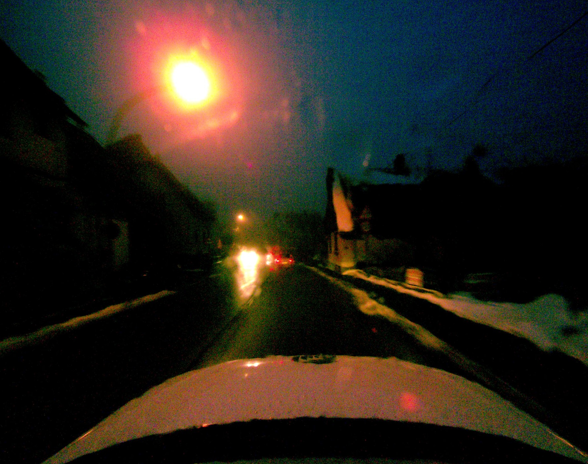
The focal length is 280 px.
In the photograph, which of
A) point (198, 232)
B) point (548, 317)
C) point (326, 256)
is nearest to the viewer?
point (548, 317)

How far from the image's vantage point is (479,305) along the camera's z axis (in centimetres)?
615

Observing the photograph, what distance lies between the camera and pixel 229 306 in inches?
309

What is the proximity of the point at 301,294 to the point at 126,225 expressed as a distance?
10393 mm

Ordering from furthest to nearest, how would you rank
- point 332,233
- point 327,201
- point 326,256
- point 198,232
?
point 326,256, point 198,232, point 327,201, point 332,233

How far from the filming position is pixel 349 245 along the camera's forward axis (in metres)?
16.3

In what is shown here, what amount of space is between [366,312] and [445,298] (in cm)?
208

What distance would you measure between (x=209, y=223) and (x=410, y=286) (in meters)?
18.8

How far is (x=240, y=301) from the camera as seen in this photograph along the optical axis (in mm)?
8762

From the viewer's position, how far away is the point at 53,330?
6082 mm

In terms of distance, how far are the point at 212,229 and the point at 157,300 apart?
1424cm

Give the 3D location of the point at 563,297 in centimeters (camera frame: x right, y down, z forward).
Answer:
(710, 170, 674)

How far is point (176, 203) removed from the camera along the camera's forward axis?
2378 centimetres

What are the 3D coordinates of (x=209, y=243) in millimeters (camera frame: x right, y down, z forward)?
(-7033, 968, 23745)

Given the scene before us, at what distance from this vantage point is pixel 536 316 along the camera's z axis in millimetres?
5644

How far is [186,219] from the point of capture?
2341 cm

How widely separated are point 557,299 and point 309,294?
22.8 feet

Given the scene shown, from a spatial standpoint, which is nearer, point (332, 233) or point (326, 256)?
point (332, 233)

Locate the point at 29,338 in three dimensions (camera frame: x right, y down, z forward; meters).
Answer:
(-5.08, 2.04, 5.49)

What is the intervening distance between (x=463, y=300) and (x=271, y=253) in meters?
34.0

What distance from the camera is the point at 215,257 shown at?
23784mm

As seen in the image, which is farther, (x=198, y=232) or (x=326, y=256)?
(x=326, y=256)
